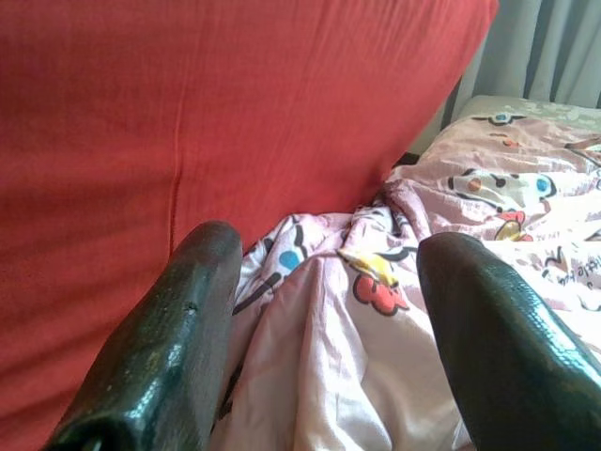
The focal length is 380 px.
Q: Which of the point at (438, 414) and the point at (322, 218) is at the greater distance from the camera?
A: point at (322, 218)
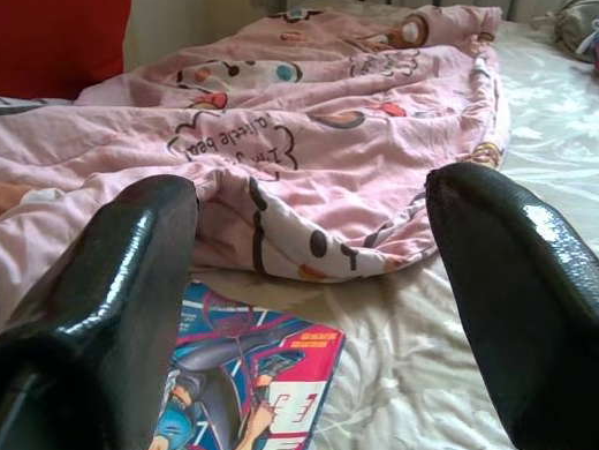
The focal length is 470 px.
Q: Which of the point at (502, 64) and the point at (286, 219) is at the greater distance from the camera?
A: point at (502, 64)
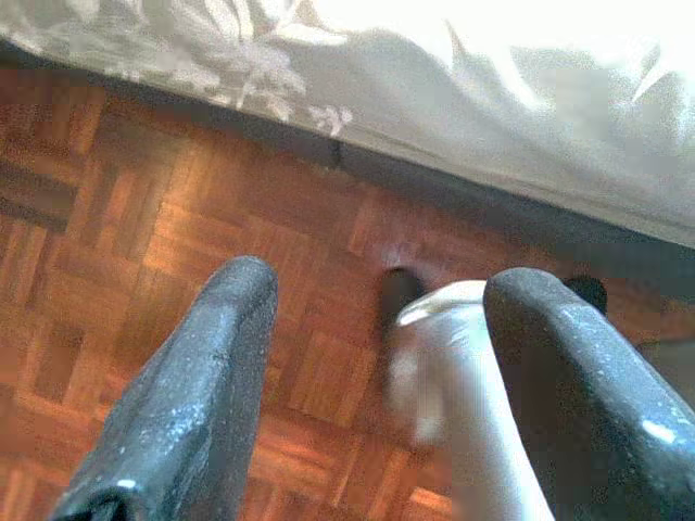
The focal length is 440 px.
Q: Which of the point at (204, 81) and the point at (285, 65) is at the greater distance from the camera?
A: point at (204, 81)
